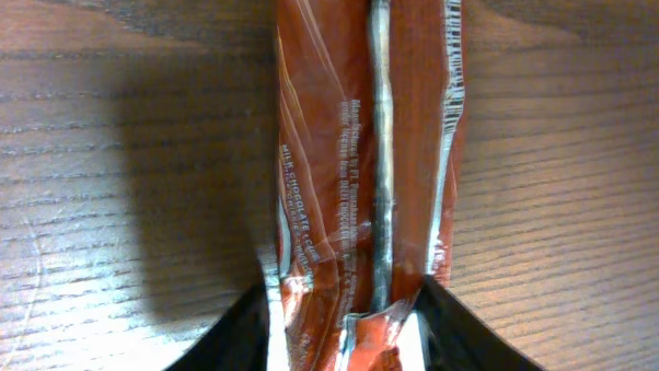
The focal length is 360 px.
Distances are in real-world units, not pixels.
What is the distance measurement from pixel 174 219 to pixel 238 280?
0.02 metres

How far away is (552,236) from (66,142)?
0.456 feet

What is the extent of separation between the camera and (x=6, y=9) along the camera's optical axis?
68 millimetres

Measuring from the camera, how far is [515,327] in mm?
123

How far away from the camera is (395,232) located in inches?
3.16

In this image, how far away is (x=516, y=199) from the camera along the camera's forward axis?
0.11 m

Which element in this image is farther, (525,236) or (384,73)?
(525,236)

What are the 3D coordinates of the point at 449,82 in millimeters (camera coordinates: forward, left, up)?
(81, -28, 24)

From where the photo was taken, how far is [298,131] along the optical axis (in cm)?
7.5

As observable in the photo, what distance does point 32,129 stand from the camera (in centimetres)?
7.4

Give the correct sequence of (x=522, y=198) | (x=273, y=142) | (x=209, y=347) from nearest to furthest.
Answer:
(x=209, y=347)
(x=273, y=142)
(x=522, y=198)

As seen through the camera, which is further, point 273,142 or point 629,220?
point 629,220

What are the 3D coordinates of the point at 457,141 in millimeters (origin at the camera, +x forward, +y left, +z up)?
(95, -34, 12)

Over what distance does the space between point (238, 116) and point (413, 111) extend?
0.132ft

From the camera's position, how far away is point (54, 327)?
0.09 metres

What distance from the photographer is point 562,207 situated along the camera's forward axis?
0.373 ft

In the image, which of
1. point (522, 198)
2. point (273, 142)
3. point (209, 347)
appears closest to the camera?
point (209, 347)

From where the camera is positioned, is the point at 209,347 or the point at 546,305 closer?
the point at 209,347

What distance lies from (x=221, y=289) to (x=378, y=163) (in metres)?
0.05

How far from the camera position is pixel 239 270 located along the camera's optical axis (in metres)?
0.09

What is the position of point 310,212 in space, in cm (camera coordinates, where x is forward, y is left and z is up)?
(7.8, 0.4, -0.6)

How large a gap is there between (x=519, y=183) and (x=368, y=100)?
62mm

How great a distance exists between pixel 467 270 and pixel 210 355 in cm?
8.1
